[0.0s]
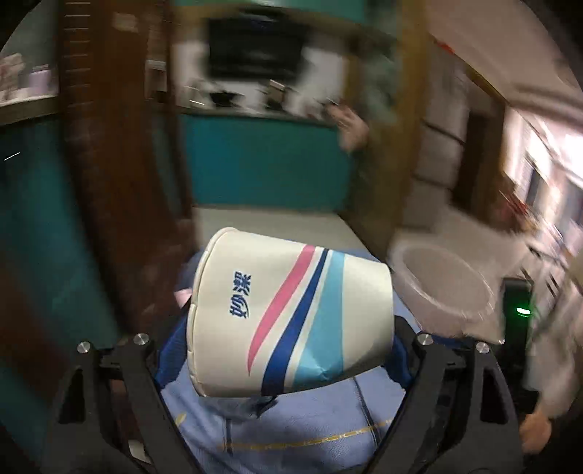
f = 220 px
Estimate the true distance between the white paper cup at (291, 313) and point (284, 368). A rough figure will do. 2 centimetres
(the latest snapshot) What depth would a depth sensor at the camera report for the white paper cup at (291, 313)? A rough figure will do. 8 centimetres
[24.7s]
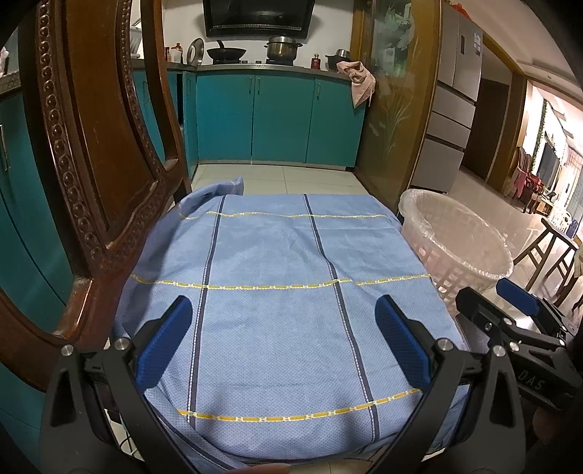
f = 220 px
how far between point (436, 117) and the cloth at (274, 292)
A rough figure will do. 190 centimetres
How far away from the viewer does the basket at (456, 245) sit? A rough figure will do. 44 centimetres
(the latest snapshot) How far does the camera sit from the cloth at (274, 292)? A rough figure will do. 27 centimetres
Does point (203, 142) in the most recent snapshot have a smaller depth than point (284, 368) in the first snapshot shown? no
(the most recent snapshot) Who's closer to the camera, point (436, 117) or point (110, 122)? point (110, 122)
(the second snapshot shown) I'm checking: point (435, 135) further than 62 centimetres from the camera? yes
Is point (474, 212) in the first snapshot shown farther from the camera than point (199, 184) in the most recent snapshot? yes
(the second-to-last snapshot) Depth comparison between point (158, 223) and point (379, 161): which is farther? point (379, 161)
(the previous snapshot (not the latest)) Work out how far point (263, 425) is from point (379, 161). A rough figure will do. 152 centimetres
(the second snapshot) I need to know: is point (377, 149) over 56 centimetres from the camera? yes
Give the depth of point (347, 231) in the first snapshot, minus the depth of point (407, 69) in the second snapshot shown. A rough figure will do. 80 centimetres
